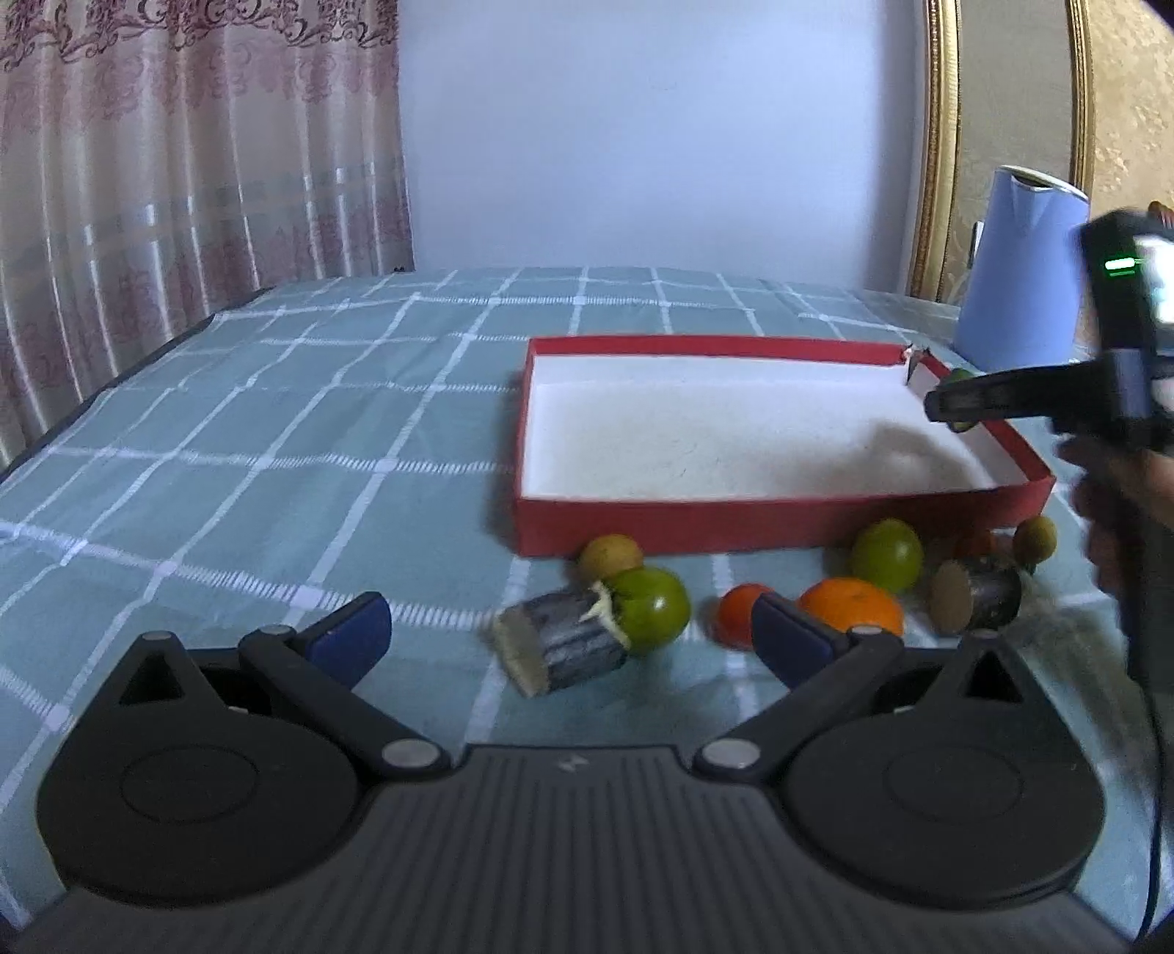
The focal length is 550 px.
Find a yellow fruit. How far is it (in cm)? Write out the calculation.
Pixel: (609, 555)
Endpoints: (577, 567), (637, 545)
Span in the image = √((637 − 577)² + (567 − 545)²) = 64 px
Physical span ≈ 2.5 cm
Depth = focal length × physical span ÷ span in the image = 550 × 2.5 ÷ 64 = 21.5 cm
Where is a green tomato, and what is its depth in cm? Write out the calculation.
Pixel: (650, 601)
Endpoints: (634, 569), (667, 643)
Span in the image = √((667 − 634)² + (643 − 569)²) = 81 px
Physical span ≈ 2.9 cm
Depth = focal length × physical span ÷ span in the image = 550 × 2.9 ÷ 81 = 19.7 cm
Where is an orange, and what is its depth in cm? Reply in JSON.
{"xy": [841, 601], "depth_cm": 17.3}
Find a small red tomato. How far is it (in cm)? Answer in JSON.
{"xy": [731, 627], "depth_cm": 18.9}
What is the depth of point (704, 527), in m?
0.229
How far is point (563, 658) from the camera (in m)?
0.164
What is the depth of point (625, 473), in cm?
29.1
